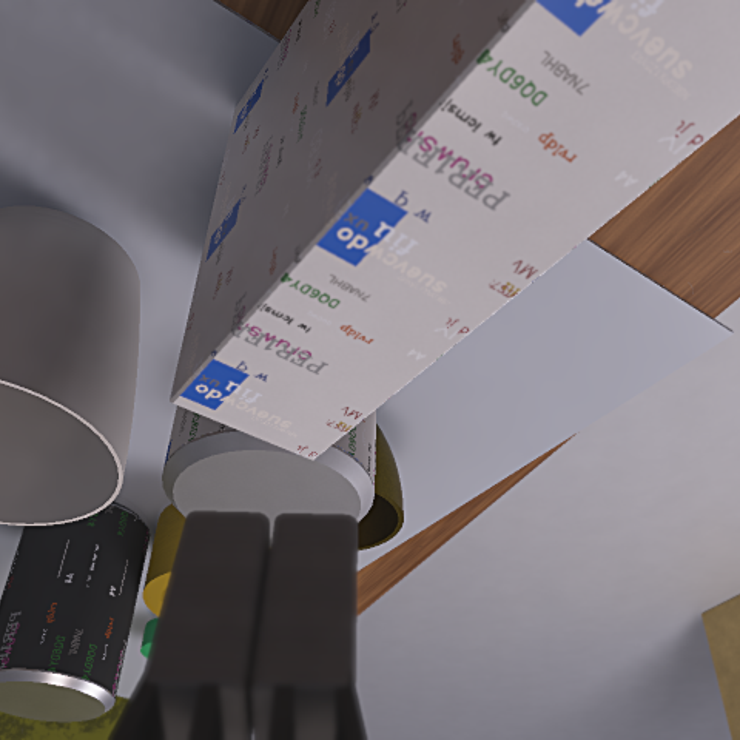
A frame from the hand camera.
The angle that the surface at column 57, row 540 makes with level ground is 90°.
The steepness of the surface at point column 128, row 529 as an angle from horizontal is 90°.
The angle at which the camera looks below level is 40°.
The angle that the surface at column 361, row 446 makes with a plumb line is 0°.
